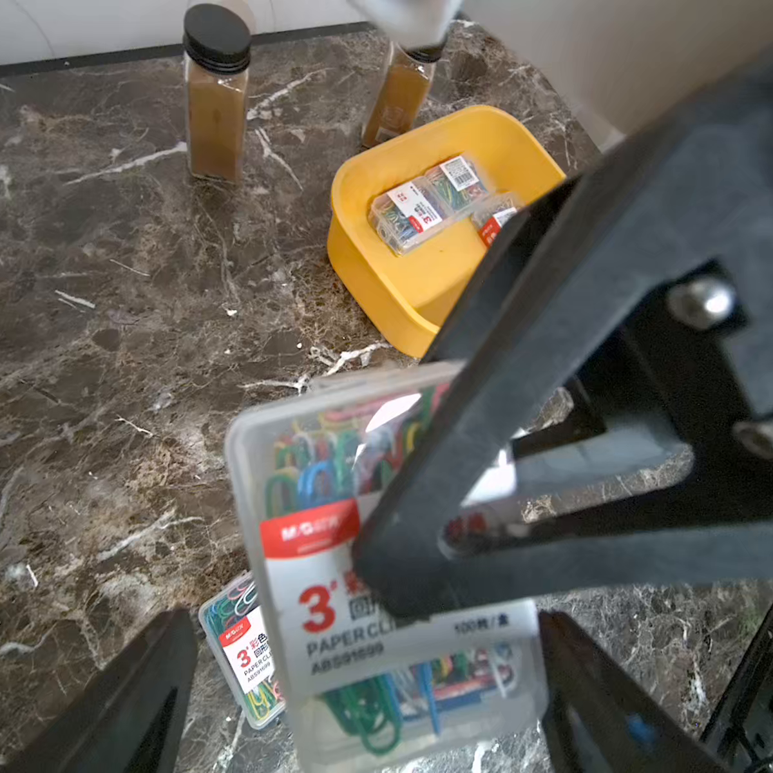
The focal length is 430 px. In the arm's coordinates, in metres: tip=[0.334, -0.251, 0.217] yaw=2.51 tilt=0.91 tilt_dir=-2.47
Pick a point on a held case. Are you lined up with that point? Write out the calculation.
Held case: at (350, 536)
Where the gripper would land if lowered straight down: (361, 630)
Gap right in the image ≈ -0.011 m
Gap up in the image ≈ 0.017 m
Image right, in the arm's axes = (cos(yaw), sin(yaw)) = (cos(2.51), sin(2.51)) = (-0.807, 0.590)
Image up, in the arm's axes = (-sin(yaw), cos(yaw)) = (-0.590, -0.807)
Move = gap right × image right + gap up × image up = -0.011 × (-0.807, 0.590) + 0.017 × (-0.590, -0.807) = (-0.001, -0.020) m
Goal = tip + move = (0.334, -0.251) + (-0.001, -0.020) = (0.333, -0.271) m
Length of the move = √((-0.001)² + (-0.020)²) = 0.02002 m
Lined up (within 0.02 m)? 0.02002 ≥ 0.02, so no
